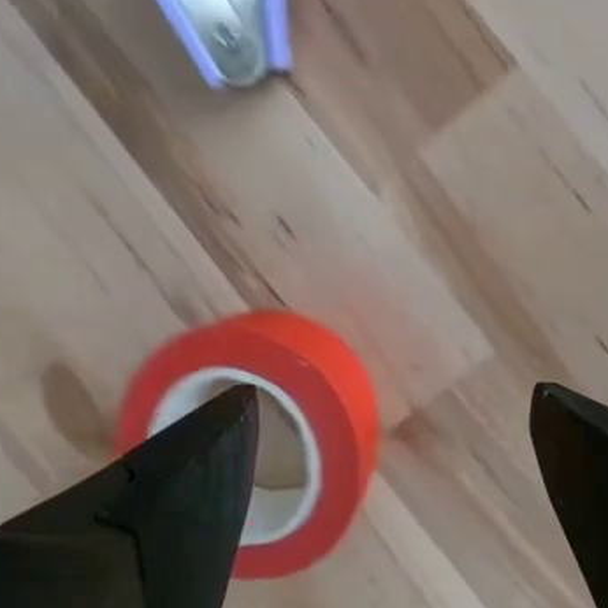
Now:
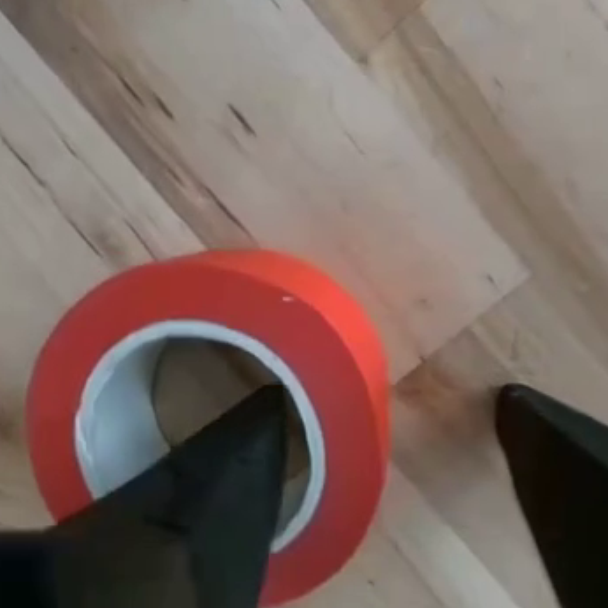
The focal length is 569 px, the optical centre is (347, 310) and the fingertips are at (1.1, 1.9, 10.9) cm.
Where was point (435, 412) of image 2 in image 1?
[423, 451]
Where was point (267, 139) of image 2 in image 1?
[304, 242]
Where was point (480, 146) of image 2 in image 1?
[459, 253]
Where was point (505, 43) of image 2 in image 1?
[479, 178]
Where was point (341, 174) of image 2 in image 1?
[356, 269]
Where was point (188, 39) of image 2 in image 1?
[252, 171]
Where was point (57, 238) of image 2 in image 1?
[151, 304]
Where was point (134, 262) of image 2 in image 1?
[205, 324]
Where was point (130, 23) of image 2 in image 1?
[213, 160]
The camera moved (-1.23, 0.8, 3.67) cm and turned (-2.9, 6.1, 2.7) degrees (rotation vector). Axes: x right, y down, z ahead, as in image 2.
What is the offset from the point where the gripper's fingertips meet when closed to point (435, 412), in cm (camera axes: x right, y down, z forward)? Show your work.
Same point in image 1: (423, 451)
Lens distortion: small
Corrected for the turn = (423, 451) rotated by (2.9, -6.1, -2.7) degrees = (367, 417)
Shift in x = 367 - 435 = -68 px
Pixels from centre = 367 - 347 = 20 px
Depth = (focal length * move right - pixels from centre * move ahead) / shift = (569 * (-1.23) - 20 * 3.67) / (-68) = (-699.87 - 73.4) / (-68) = -773.27 / (-68) = 11.4 cm
Right of the camera = (x - centre x) * depth / focal length = (435 - 347) * 11.4 / 569 = 1.8 cm
Down from the camera = (y - centre y) * depth / focal length = (412 - 310) * 11.4 / 569 = 2.0 cm
Offset = (right, down, depth) - fingertips = (1.8, 2.0, 11.4) - (1.1, 1.9, 10.9) = (0.7, 0.1, 0.5) cm
Would the fingertips close on that exact spot? yes
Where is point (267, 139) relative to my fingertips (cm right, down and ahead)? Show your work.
Same point in image 1: (304, 242)
Lens distortion: small
Corrected for the turn = (304, 242) rotated by (2.9, -6.1, -2.7) degrees = (238, 215)
Shift in y = 215 - 139 = 76 px
Pixels from centre = 215 - 310 = -95 px
Depth = (focal length * move down - pixels from centre * move ahead) / shift = (569 * 0.8 - (-95) * 3.67) / 76 = (455.2 - (-348.65)) / 76 = 803.85 / 76 = 10.6 cm
Right of the camera = (x - centre x) * depth / focal length = (267 - 347) * 10.6 / 569 = -1.5 cm
Down from the camera = (y - centre y) * depth / focal length = (139 - 310) * 10.6 / 569 = -3.2 cm
Offset = (right, down, depth) - fingertips = (-1.5, -3.2, 10.6) - (1.1, 1.9, 10.9) = (-2.6, -5.1, -0.3) cm
Would the fingertips close on that exact spot? no
